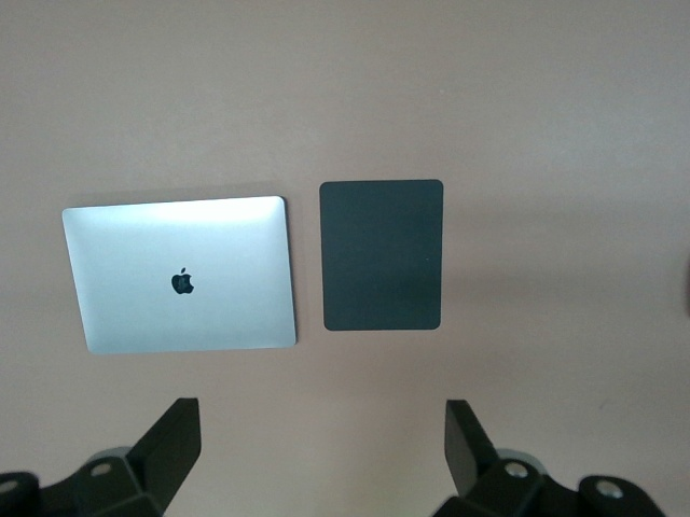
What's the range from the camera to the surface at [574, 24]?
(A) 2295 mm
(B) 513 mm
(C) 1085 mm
(B)
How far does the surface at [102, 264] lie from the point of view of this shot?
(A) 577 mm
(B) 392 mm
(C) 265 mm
(A)
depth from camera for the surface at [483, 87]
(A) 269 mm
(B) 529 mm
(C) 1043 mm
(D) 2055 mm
(B)
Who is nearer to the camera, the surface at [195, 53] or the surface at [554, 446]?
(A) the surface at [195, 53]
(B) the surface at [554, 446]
(A)
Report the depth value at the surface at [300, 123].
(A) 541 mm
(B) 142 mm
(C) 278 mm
(A)
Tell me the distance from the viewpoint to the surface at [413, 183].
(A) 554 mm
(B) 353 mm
(A)
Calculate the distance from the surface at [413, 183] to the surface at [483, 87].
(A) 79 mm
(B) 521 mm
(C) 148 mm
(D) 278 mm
(C)
